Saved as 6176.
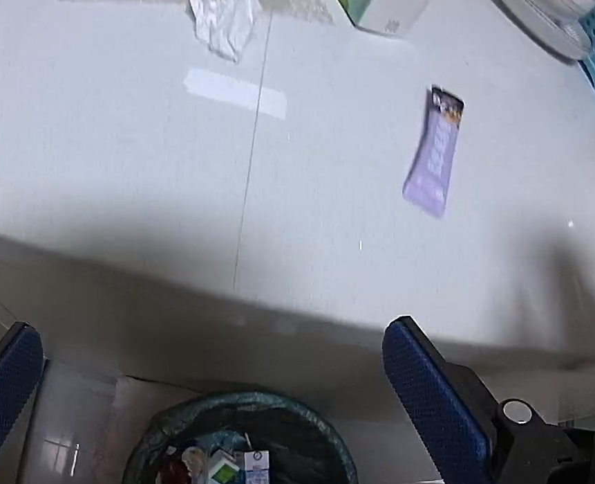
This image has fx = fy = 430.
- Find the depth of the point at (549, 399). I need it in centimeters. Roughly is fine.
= 46
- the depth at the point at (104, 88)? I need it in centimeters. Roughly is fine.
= 19
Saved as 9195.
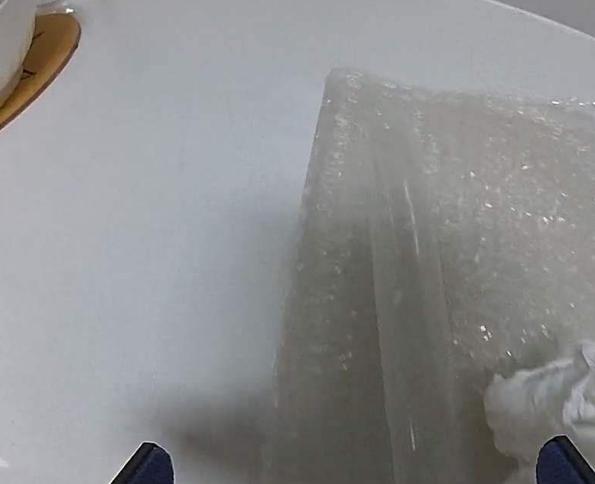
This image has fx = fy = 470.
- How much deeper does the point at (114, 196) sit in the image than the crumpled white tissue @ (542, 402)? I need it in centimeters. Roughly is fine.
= 11
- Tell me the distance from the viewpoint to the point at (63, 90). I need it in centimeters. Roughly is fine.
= 32
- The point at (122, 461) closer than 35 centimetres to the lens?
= yes
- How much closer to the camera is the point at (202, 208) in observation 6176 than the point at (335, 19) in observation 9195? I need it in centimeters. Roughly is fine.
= 14
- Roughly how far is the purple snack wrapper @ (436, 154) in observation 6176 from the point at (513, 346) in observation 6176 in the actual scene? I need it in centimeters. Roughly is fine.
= 12
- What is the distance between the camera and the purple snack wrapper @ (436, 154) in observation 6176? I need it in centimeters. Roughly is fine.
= 25
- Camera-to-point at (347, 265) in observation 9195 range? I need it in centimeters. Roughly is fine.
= 21
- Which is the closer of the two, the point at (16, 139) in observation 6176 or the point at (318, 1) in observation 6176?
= point at (16, 139) in observation 6176
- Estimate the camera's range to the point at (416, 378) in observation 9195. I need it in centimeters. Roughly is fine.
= 18
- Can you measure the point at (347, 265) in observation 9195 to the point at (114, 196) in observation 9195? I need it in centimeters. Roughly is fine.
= 14
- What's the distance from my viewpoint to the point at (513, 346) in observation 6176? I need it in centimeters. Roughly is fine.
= 22
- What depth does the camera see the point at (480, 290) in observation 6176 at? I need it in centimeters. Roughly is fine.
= 22
